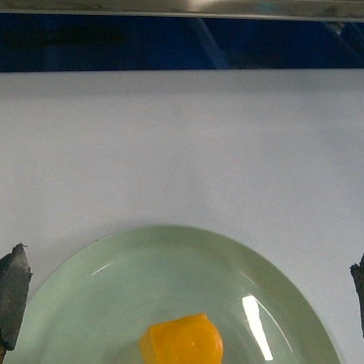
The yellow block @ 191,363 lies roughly 94 mm from the fingertips.
